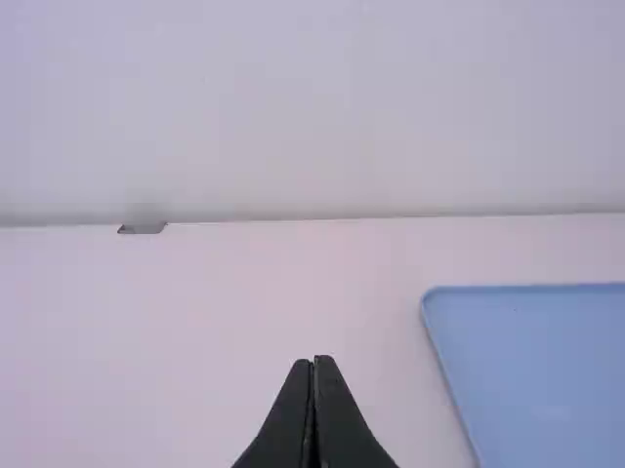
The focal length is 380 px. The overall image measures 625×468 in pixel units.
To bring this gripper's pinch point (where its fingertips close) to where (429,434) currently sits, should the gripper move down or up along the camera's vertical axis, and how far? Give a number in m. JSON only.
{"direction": "down", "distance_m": 0.114}

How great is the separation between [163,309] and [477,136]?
1.572ft

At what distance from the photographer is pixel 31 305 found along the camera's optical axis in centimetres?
41.7

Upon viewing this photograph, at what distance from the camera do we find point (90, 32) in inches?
18.51

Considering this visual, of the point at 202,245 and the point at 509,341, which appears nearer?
the point at 509,341

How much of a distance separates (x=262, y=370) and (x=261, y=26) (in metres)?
0.404

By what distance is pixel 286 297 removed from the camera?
0.427 m

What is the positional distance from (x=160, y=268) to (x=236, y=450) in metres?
0.268

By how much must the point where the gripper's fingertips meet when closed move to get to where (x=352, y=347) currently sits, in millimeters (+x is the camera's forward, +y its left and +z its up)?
(269, -36, -69)

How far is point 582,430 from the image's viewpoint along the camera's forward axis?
11.19 inches

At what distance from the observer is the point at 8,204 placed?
587 millimetres

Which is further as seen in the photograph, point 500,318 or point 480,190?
point 480,190

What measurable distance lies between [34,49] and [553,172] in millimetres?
741

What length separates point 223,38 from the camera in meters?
0.477

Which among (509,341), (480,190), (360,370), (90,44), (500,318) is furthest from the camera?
(480,190)

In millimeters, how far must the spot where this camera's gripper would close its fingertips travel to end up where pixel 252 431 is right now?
233

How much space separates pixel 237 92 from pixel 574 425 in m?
0.505

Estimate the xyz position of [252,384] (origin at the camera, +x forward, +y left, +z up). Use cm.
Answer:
(32.9, 5.3, -12.6)

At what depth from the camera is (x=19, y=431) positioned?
0.959 feet

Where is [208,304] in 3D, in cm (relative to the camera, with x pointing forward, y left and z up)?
(41.9, 11.5, -7.2)

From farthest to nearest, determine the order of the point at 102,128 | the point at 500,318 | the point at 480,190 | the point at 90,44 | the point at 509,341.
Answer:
the point at 480,190
the point at 102,128
the point at 90,44
the point at 500,318
the point at 509,341

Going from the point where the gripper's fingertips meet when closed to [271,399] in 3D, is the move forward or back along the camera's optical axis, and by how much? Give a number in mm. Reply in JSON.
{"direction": "forward", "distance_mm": 222}

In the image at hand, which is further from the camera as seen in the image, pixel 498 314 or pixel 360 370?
pixel 498 314

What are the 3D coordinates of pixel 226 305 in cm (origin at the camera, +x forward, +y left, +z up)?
(41.7, 9.5, -7.3)

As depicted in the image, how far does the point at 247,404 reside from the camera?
0.312 metres

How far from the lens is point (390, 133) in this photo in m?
0.547

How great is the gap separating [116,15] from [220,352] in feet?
1.379
